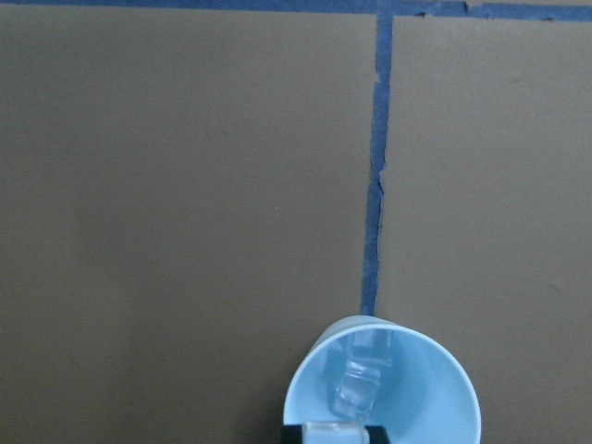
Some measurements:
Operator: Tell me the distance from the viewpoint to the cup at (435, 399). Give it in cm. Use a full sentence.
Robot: The cup at (435, 399) sits 20.3 cm from the camera.
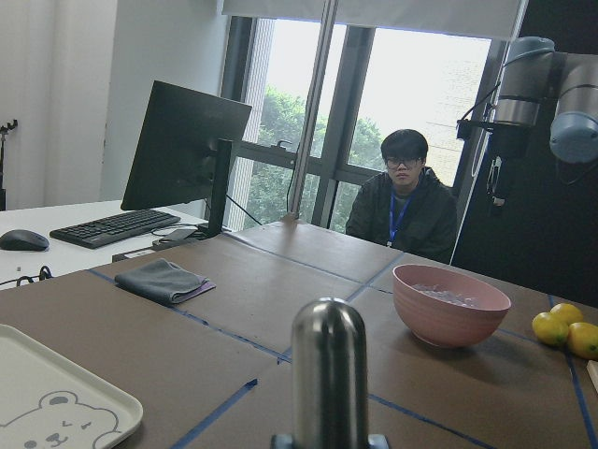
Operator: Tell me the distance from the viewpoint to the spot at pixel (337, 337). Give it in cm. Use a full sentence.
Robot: The spot at pixel (337, 337) sits 11.5 cm from the camera.
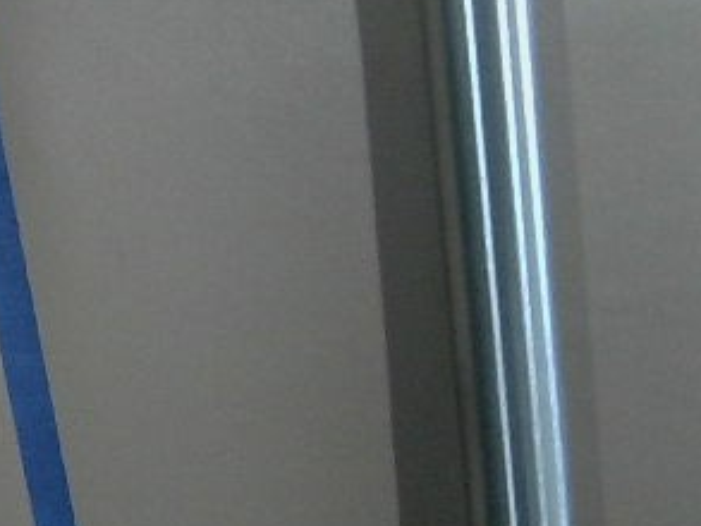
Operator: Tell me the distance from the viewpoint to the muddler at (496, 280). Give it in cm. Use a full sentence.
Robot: The muddler at (496, 280) sits 25.5 cm from the camera.
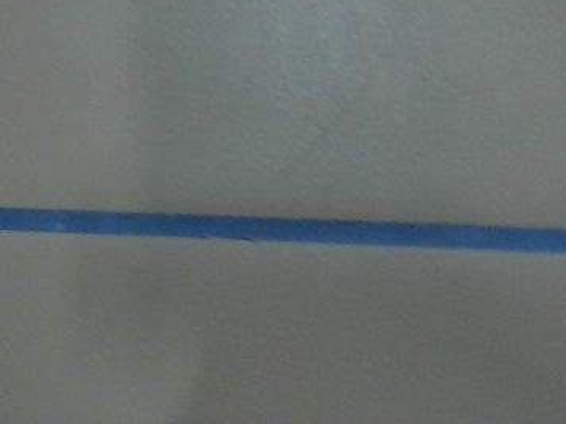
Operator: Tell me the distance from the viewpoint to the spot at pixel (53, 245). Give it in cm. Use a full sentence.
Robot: The spot at pixel (53, 245) sits 30.5 cm from the camera.
